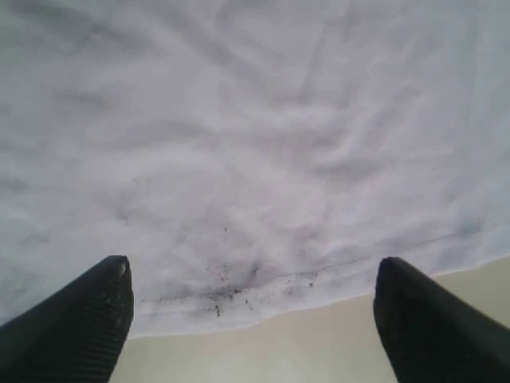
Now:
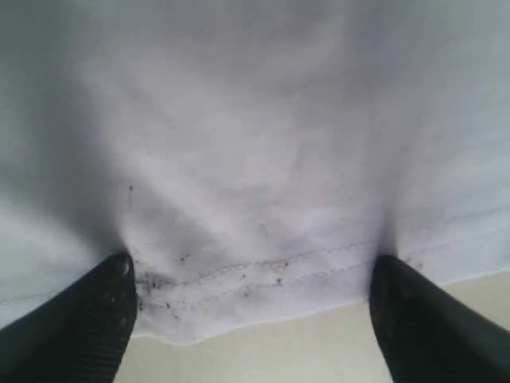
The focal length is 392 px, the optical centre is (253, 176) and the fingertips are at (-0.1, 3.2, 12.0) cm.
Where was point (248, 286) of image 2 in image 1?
[291, 287]
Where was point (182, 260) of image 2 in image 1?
[253, 272]
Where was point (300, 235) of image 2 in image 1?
[325, 256]
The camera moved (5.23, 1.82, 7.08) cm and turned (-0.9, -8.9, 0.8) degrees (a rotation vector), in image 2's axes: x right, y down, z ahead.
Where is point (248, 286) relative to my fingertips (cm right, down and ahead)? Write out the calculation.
Match in image 1: (291, 287)
Lens distortion: small
Without the rotation = (291, 287) rotated by (0.9, 8.9, -0.8) degrees = (355, 282)
Parallax in x = 355 - 248 = 107 px
Pixels from centre = 355 - 253 = 102 px
Depth = (focal length · move right - pixels from centre · move ahead) / parallax = (392 · 5.23 - 102 · 7.08) / 107 = (2050.16 - 722.16) / 107 = 1328 / 107 = 12.4 cm
Right of the camera = (x - centre x) · depth / focal length = (248 - 253) · 12.4 / 392 = -0.2 cm
Down from the camera = (y - centre y) · depth / focal length = (286 - 176) · 12.4 / 392 = 3.5 cm
Offset = (right, down, depth) - fingertips = (-0.2, 3.5, 12.4) - (-0.1, 3.2, 12.0) = (-0.1, 0.3, 0.4) cm
Between the fingers? yes
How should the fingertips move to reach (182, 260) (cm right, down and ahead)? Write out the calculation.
Match in image 1: (253, 272)
Lens distortion: small
Without the rotation = (253, 272) rotated by (0.9, 8.9, -0.8) degrees = (316, 266)
Parallax in x = 316 - 182 = 134 px
Pixels from centre = 316 - 253 = 63 px
Depth = (focal length · move right - pixels from centre · move ahead) / parallax = (392 · 5.23 - 63 · 7.08) / 134 = (2050.16 - 446.04) / 134 = 1604.12 / 134 = 12.0 cm
Right of the camera = (x - centre x) · depth / focal length = (182 - 253) · 12.0 / 392 = -2.2 cm
Down from the camera = (y - centre y) · depth / focal length = (260 - 176) · 12.0 / 392 = 2.6 cm
Offset = (right, down, depth) - fingertips = (-2.2, 2.6, 12.0) - (-0.1, 3.2, 12.0) = (-2.1, -0.6, 0.0) cm
Between the fingers? maybe
